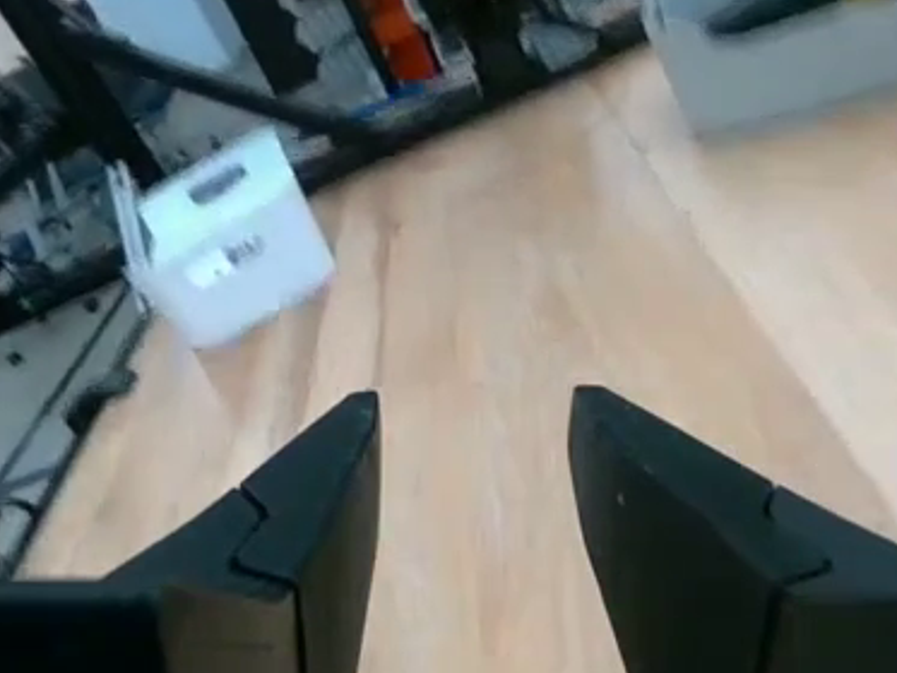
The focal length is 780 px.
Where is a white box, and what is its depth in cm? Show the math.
Pixel: (236, 260)
Endpoints: (143, 290), (306, 201)
Apparent span = √((306 - 143)² + (290 - 201)²) = 186 px
Actual span ≈ 12.8 cm
Depth = focal length · actual span / apparent span = 780 · 12.8 / 186 = 53.7 cm
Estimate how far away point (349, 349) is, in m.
0.48
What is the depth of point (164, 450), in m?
0.48
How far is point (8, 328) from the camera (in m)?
0.84
